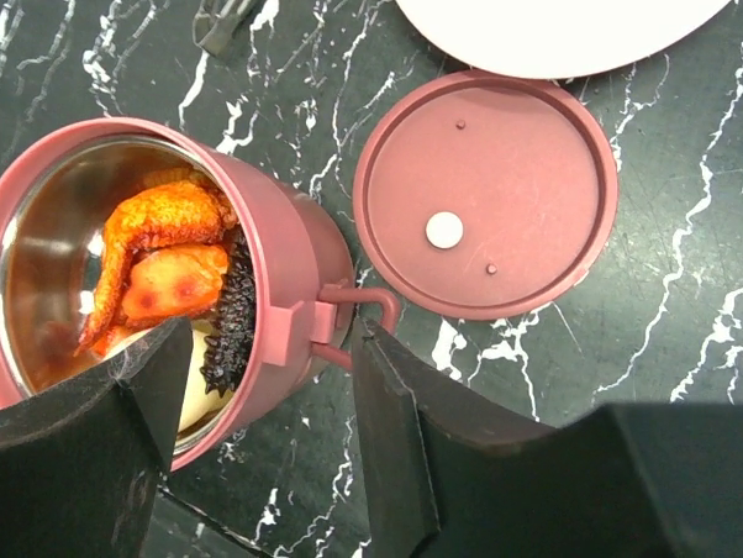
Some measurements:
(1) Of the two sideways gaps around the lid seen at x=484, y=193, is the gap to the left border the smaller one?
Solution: no
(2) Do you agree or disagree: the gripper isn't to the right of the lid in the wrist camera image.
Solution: agree
